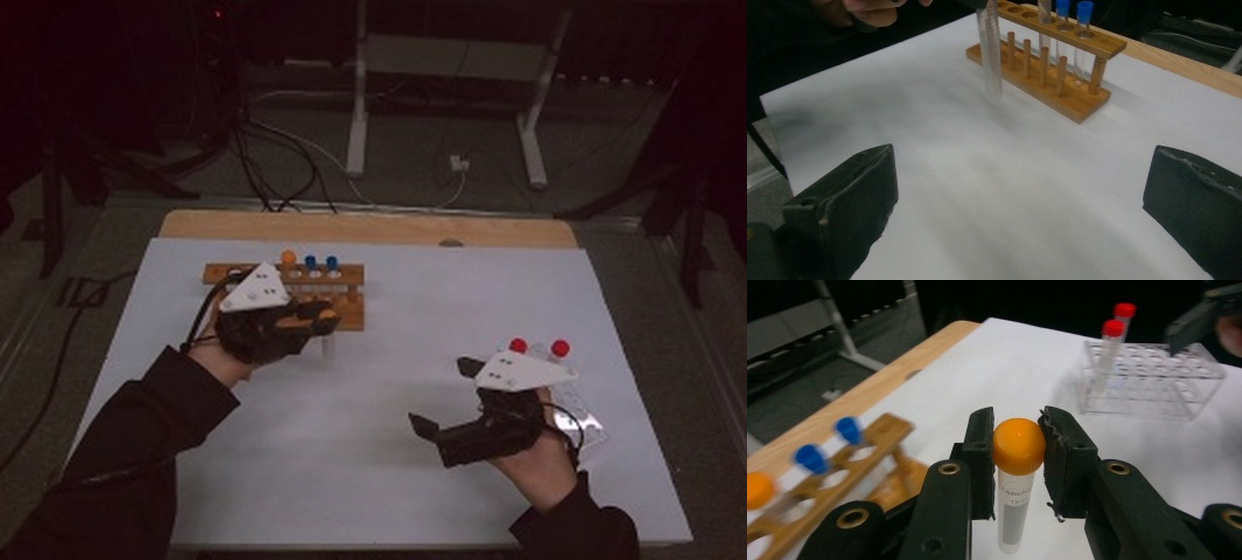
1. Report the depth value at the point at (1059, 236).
roughly 229mm
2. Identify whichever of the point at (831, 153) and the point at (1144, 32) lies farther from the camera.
the point at (1144, 32)
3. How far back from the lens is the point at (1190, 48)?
roughly 1549mm
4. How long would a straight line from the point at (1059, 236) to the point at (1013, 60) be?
roughly 256mm
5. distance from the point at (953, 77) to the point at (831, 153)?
roughly 204mm
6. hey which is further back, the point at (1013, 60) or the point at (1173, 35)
the point at (1173, 35)
